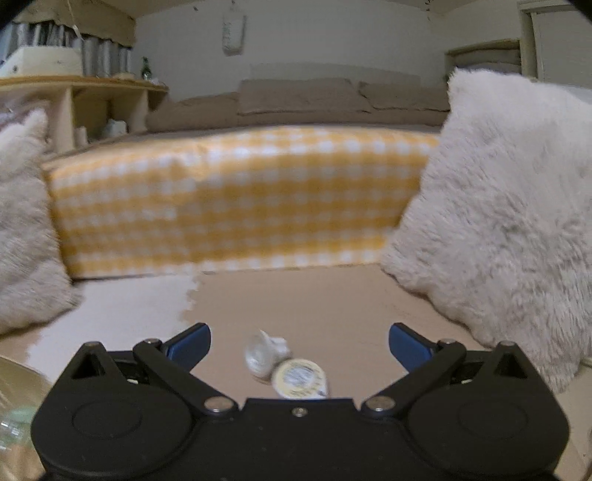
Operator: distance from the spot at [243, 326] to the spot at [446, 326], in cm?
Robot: 27.1 centimeters.
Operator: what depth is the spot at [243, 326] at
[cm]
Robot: 34.7 centimeters.
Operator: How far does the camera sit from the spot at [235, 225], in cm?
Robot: 41.7 centimeters.
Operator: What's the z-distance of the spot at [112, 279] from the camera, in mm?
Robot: 443 millimeters.
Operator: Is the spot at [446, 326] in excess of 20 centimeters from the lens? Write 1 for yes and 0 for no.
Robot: 1
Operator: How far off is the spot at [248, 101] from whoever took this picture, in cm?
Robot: 131.2 centimeters.
